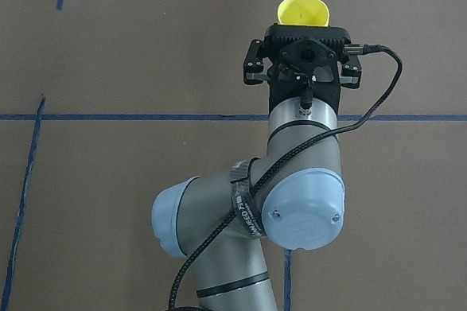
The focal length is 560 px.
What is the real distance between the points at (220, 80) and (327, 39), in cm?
40.6
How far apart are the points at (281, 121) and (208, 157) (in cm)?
32.9
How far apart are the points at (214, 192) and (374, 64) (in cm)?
49.0
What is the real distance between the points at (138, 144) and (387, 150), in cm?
39.6
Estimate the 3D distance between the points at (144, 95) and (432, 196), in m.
0.488
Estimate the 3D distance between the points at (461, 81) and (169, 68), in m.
0.487
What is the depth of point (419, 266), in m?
0.815
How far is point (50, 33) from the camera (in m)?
0.944
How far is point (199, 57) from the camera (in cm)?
93.6
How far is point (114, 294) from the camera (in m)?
0.793
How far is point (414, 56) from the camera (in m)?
0.940
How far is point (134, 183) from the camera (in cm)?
85.7
